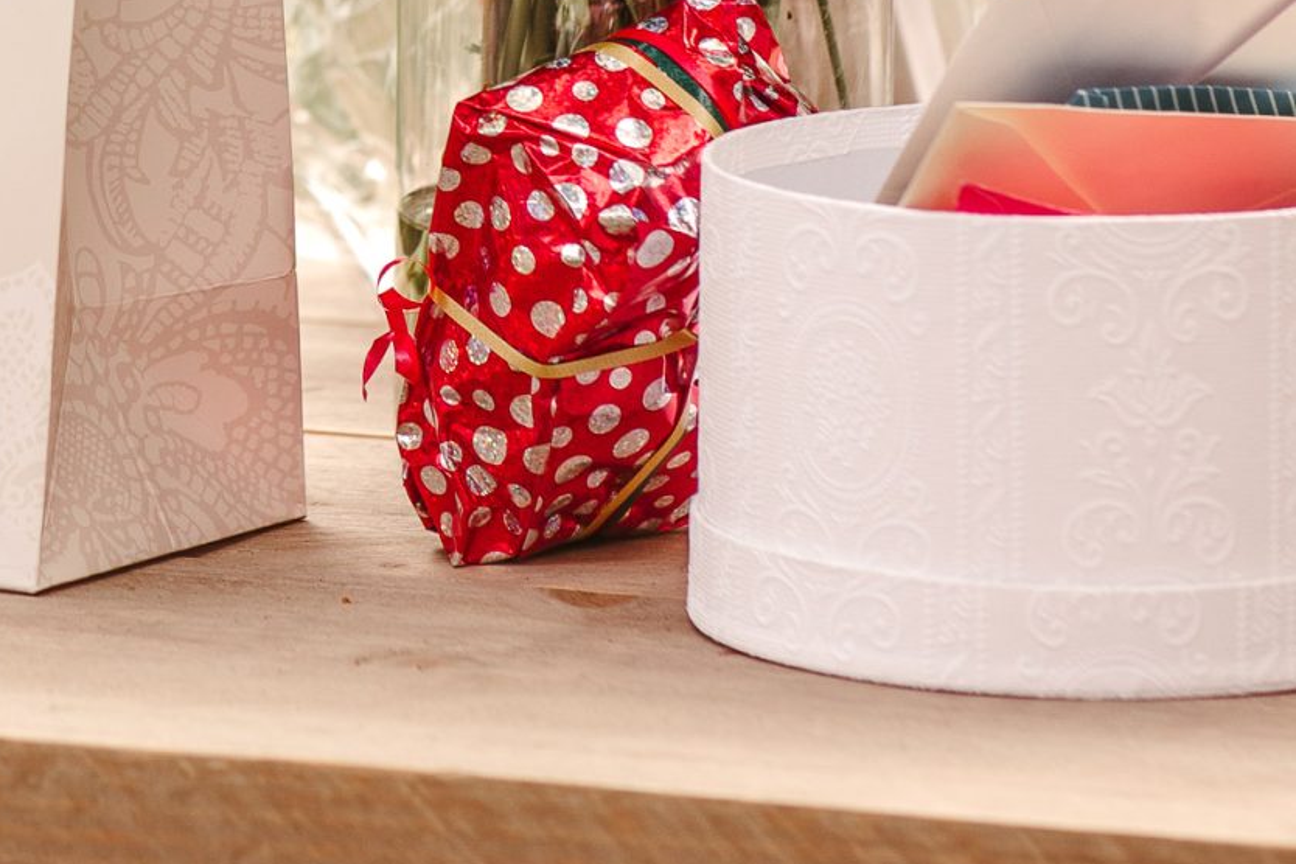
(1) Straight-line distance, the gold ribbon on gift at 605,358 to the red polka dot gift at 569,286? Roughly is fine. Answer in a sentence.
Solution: They're about 2 cm apart.
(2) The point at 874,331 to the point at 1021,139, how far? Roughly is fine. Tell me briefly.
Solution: Approximately 7 cm.
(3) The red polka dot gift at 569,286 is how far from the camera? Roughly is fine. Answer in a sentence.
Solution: The depth is 153 cm.
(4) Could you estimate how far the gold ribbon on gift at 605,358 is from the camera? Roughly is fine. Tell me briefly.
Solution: Looks like 153 cm.
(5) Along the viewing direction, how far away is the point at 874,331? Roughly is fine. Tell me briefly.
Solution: About 142 cm.
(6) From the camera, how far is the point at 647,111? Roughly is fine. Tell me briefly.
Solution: 154 cm from the camera.
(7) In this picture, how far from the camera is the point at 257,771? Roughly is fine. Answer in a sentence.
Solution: The point at 257,771 sits about 139 cm away.
